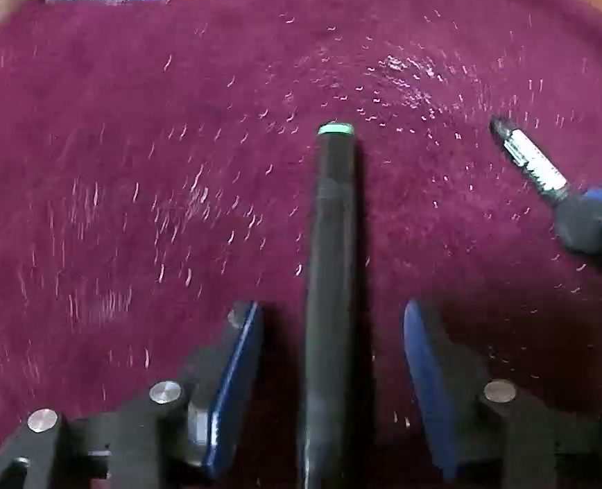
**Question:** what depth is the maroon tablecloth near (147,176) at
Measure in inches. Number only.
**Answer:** 6.2

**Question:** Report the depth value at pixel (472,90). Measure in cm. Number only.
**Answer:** 20.1

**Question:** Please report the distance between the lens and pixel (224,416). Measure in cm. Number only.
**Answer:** 8.1

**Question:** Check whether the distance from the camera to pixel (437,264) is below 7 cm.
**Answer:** No

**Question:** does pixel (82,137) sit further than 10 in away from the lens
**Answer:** No

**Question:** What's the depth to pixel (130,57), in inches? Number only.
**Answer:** 7.7

